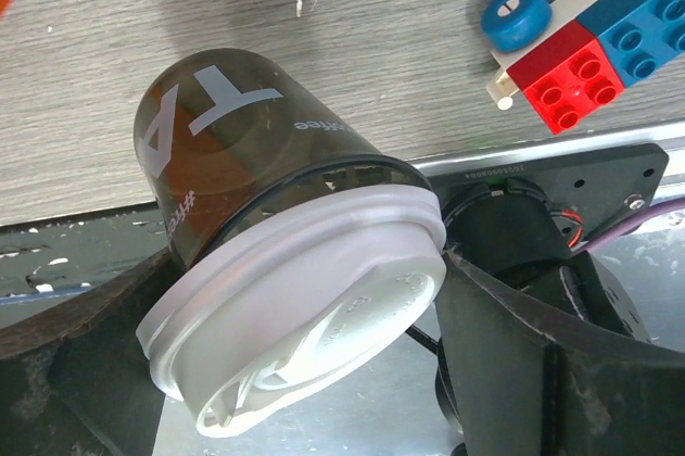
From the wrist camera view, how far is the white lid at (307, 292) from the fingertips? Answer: about 0.055 m
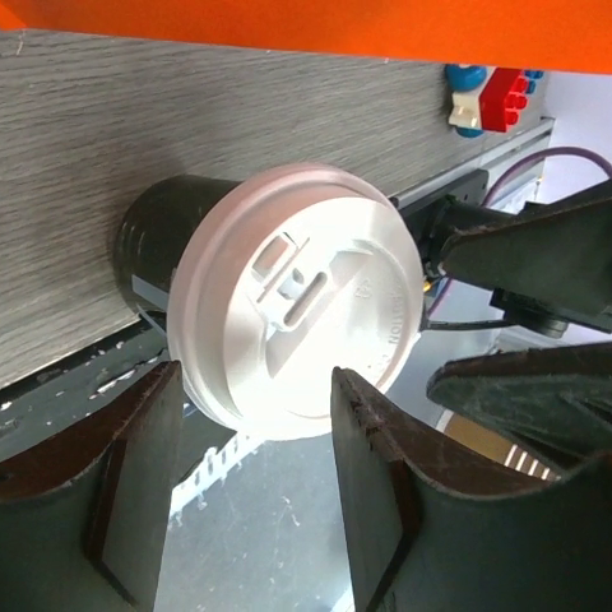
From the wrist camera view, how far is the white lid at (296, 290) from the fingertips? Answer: about 0.030 m
